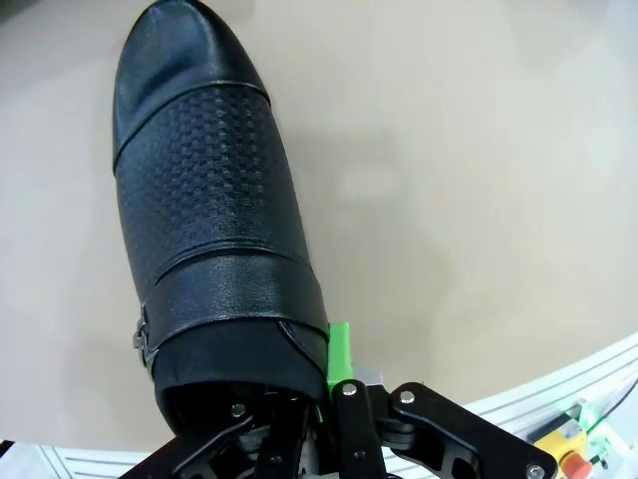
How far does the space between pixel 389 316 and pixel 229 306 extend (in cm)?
12.5

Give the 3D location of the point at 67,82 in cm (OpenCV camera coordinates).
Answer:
(-15.4, -9.9, 16.6)

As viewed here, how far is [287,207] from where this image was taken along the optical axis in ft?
0.45

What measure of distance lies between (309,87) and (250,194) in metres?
0.08

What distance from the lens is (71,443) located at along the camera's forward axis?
213mm

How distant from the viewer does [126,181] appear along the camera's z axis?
143 mm

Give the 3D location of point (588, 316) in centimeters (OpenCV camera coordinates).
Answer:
(21.0, 5.6, 22.3)

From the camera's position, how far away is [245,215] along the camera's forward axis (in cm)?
12.7

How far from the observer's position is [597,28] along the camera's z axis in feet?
0.59

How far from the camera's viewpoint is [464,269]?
0.676 feet

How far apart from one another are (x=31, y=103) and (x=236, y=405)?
221 mm

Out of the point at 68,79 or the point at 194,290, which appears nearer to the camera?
the point at 194,290

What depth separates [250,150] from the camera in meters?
0.14

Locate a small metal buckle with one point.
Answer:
(141, 335)

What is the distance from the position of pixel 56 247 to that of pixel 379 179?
20.1cm

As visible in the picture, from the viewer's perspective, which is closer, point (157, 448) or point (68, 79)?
point (68, 79)

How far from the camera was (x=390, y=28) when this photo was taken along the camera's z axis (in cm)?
17.5

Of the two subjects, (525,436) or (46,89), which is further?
(525,436)
